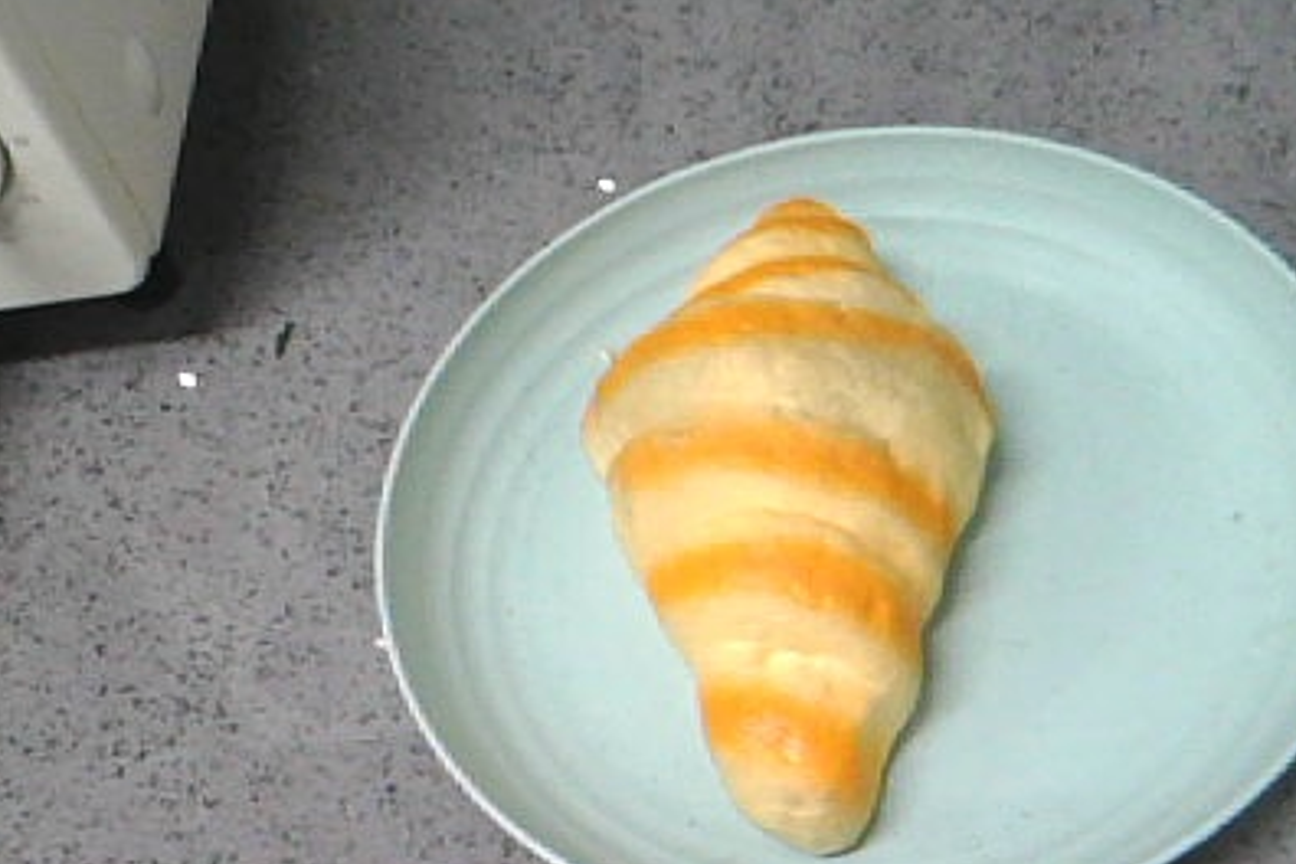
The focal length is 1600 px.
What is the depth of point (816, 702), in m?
0.296
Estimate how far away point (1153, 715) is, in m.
0.308
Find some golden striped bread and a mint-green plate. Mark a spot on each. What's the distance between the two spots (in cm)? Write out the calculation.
Golden striped bread: at (790, 433), depth ≈ 30.8 cm
Mint-green plate: at (1153, 620), depth ≈ 31.9 cm
Difference across the image ≈ 8.2 cm
Depth difference = 31.9 − 30.8 = 1.1 cm
Total distance = √(difference across the image² + depth difference²) = √(8.2² + 1.1²) = 8.3 cm
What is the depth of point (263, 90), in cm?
47.9
